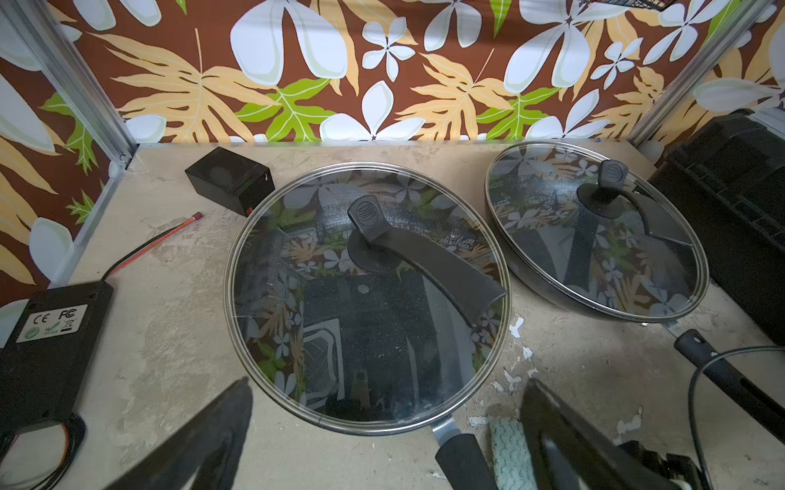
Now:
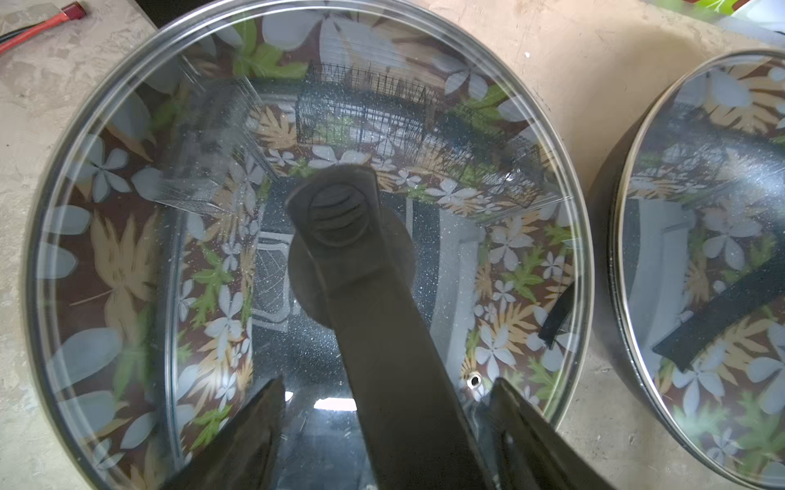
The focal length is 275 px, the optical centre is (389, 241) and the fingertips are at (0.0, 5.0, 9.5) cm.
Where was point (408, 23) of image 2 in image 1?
[372, 168]
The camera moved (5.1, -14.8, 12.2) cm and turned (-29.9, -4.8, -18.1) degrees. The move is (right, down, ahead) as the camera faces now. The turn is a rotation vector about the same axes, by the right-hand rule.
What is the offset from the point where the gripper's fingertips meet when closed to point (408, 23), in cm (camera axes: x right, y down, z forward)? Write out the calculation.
Match in image 1: (372, 168)
Lens distortion: small
Without the rotation = (372, 168) rotated by (29.9, 4.8, 18.1) degrees = (454, -27)
Shift in y = -27 − 23 = -50 px
Pixels from centre = -27 − 241 = -268 px
Depth = (focal length × move down − pixels from centre × move ahead) / shift = (275 × (-14.8) − (-268) × 12.2) / (-50) = (-4070 − (-3269.6)) / (-50) = -800.4 / (-50) = 16.0 cm
Right of the camera ≈ 1.1 cm
Down from the camera ≈ -11.9 cm
From the fingertips = (right, down, depth) − fingertips = (1.1, -11.9, 16.0) − (0.0, 5.0, 9.5) = (1.1, -16.9, 6.5) cm
Between the fingers? no
